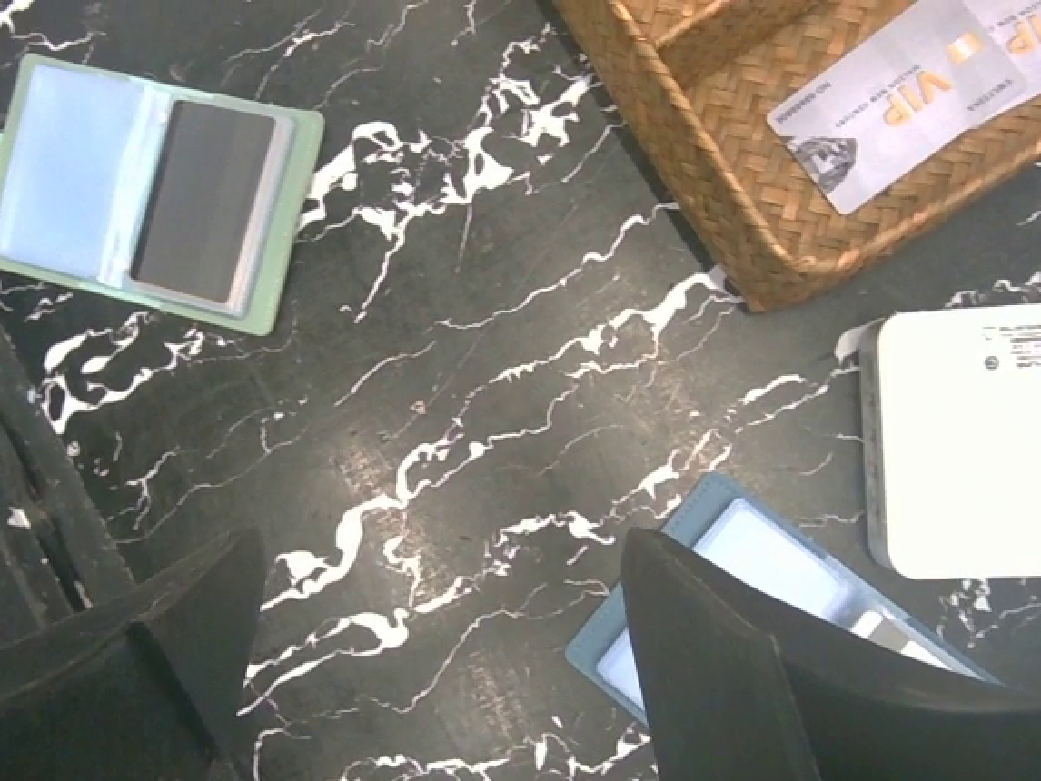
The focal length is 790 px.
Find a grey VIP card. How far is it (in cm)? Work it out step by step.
Position in the image: (951, 82)
Endpoints: (858, 46), (935, 154)
Size in the image = sqrt((935 - 858)^2 + (154 - 46)^2) = 133 px
Actual size: about 5.5 cm
Distance from the camera = focal length * actual size / size in the image = 790 * 5.5 / 133 = 32.7 cm
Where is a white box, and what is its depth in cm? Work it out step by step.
Position in the image: (974, 436)
Endpoints: (965, 309), (977, 578)
Size in the image = sqrt((977 - 965)^2 + (578 - 309)^2) = 269 px
Actual size: about 10.3 cm
Distance from the camera = focal length * actual size / size in the image = 790 * 10.3 / 269 = 30.2 cm
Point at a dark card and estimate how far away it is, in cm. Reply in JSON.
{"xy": [204, 200], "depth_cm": 35.6}
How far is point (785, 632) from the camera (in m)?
0.09
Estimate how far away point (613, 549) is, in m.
0.34
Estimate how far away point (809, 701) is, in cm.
7.2
